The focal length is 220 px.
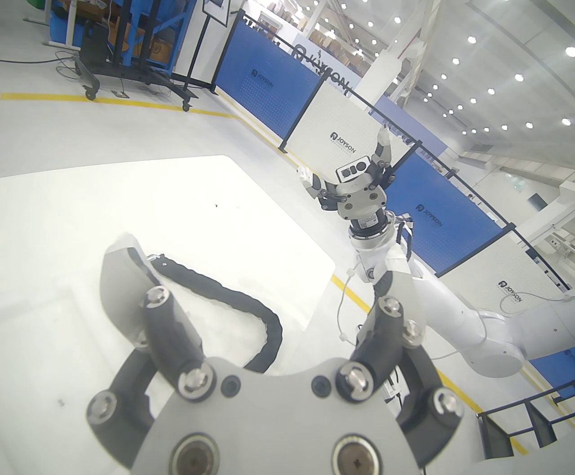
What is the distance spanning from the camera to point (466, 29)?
3.444 m

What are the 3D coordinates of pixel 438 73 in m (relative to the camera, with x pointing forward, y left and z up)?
(4.646, -3.697, 3.798)

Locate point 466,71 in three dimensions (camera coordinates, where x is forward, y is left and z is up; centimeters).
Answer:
(411.0, -396.3, 349.6)

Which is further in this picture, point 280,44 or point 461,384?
point 280,44

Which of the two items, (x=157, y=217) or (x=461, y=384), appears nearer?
(x=157, y=217)

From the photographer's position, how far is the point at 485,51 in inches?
137.14

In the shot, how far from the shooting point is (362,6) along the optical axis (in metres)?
3.897

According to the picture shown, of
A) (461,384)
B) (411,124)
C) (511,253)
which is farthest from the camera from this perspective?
(411,124)

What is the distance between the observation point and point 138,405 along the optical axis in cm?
6.5

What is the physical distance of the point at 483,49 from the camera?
3.485 meters

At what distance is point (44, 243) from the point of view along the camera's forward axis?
0.311 metres

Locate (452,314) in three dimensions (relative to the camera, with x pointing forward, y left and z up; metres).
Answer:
(0.353, -0.296, -0.133)

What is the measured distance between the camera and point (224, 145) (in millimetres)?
2333

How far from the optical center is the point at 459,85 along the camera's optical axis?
450.7cm

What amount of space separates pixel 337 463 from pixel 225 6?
131.55 inches

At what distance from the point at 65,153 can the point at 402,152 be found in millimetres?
3038

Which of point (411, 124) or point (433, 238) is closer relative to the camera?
point (433, 238)

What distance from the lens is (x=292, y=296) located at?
0.556 meters

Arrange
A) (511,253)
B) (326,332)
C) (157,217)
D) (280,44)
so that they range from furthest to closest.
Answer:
(280,44), (511,253), (326,332), (157,217)

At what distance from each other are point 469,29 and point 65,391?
6323 millimetres

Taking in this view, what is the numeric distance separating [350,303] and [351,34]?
5.693 meters

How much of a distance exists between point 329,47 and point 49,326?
17.613 feet

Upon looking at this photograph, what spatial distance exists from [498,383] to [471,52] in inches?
220.72
